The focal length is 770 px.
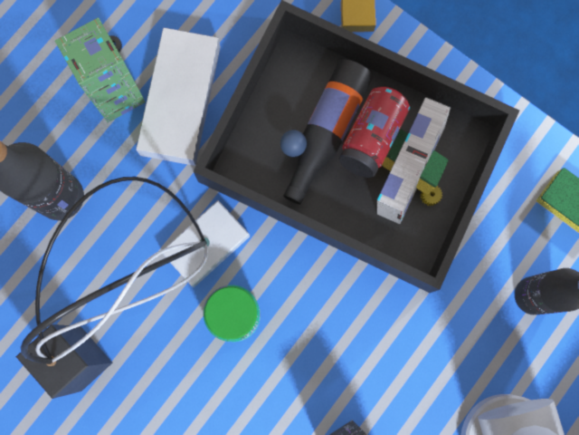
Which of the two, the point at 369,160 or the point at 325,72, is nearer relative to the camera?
the point at 369,160

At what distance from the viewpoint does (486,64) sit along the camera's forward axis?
206.4 centimetres

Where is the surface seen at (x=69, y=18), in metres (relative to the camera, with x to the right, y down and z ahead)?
(-0.358, -0.322, 1.242)

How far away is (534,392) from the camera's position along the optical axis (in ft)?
3.811

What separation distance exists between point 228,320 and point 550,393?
19.93 inches

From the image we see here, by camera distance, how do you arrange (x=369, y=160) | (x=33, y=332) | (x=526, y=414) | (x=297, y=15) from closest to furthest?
1. (x=33, y=332)
2. (x=526, y=414)
3. (x=369, y=160)
4. (x=297, y=15)

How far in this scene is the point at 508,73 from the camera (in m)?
2.061

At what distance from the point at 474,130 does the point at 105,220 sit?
60.1 centimetres

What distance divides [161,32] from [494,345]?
2.373 ft

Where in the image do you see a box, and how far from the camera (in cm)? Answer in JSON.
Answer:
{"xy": [178, 97], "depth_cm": 118.3}

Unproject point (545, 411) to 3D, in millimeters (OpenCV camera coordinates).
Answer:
(340, 258, 1017)

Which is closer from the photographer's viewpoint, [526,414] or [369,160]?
[526,414]

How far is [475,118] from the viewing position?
4.023ft

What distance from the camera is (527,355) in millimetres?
1170

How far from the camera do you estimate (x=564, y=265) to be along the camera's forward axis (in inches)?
47.01

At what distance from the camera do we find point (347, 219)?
3.922 feet

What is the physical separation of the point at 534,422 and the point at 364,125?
46.9 centimetres

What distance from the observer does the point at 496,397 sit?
3.713 ft
